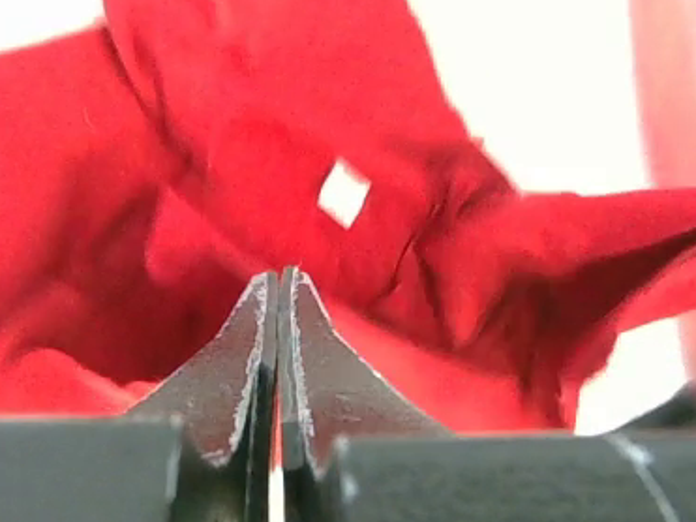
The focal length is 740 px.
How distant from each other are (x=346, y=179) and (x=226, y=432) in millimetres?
365

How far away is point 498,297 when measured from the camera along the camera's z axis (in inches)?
18.35

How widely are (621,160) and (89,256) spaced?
1.369 feet

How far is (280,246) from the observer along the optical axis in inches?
16.50

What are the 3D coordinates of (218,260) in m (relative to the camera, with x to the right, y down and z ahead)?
(-0.070, -0.001, 0.394)

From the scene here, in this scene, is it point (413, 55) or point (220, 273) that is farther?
point (413, 55)

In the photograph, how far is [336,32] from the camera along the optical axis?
442mm

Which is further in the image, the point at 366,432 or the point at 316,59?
the point at 316,59

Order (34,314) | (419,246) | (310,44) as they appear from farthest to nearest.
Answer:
(419,246) > (310,44) > (34,314)

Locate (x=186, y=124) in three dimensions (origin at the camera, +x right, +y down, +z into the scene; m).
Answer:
(-0.084, -0.070, 0.371)

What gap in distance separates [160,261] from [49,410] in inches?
3.58

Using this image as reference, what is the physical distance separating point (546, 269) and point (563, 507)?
436 mm

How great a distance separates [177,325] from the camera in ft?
1.262

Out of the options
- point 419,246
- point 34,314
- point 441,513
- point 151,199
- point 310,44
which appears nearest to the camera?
point 441,513

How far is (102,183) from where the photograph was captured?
366mm

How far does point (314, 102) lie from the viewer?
0.419 metres

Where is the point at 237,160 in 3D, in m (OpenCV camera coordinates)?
(-0.062, -0.056, 0.401)

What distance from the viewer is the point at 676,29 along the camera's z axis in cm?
58.0

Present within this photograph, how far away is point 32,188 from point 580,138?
1.304 ft

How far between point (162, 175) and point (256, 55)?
86 mm

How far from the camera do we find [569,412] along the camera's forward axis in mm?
468

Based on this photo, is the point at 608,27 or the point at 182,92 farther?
the point at 608,27

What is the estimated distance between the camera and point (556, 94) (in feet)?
1.810
